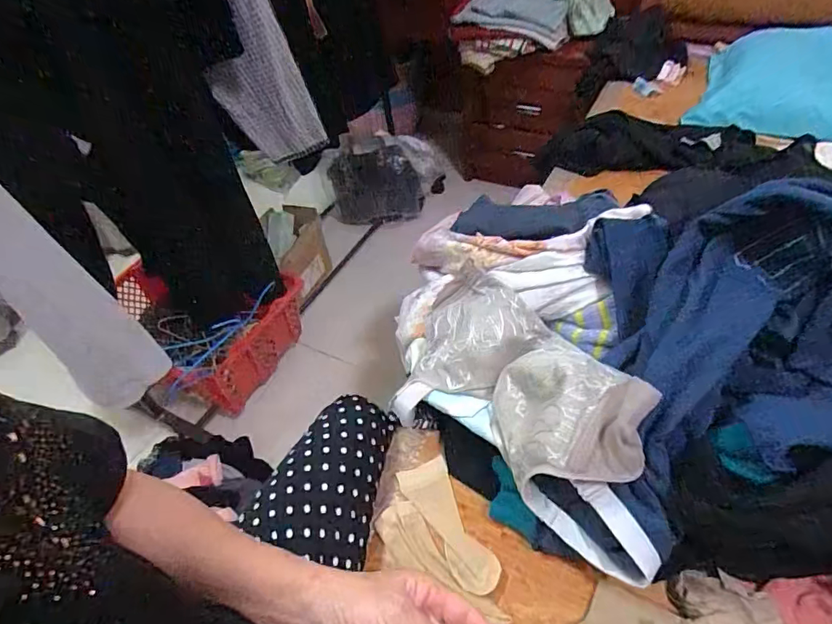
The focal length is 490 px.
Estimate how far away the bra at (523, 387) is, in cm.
59.6
